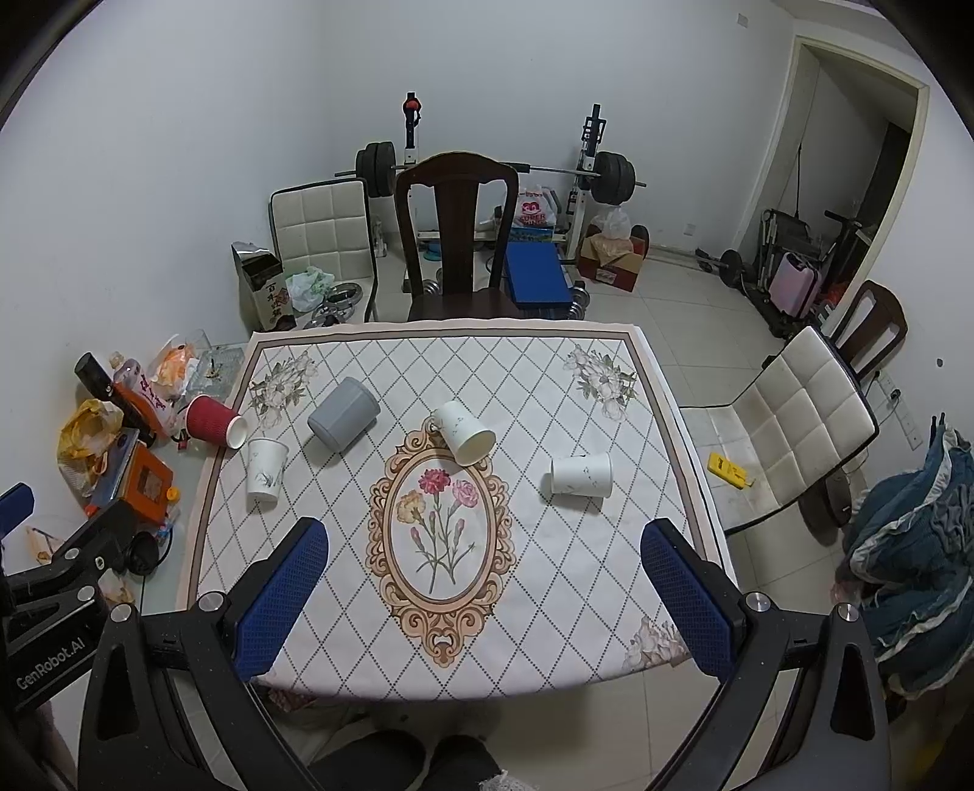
Query: If you rescaled a life-size picture of the floral oval medallion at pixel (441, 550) to the real size of the grey cup at pixel (350, 407), would it get smaller?
Result: Yes
Query: Would a photo of the white cup at pixel (468, 437) taken from the same distance as one of the floral oval medallion show it smaller?
Result: Yes
